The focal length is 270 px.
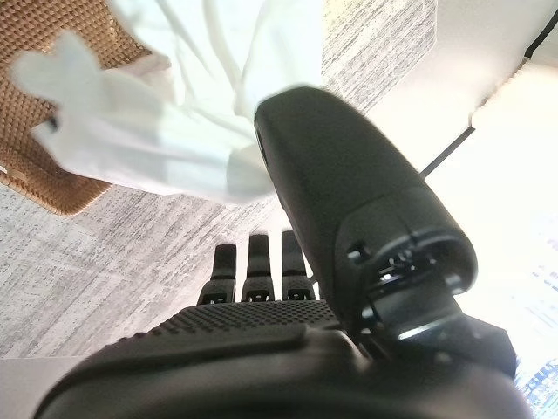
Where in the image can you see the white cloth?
(156, 131)

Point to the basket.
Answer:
(35, 174)

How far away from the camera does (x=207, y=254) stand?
4.130 ft

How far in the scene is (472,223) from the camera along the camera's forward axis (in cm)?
196.3
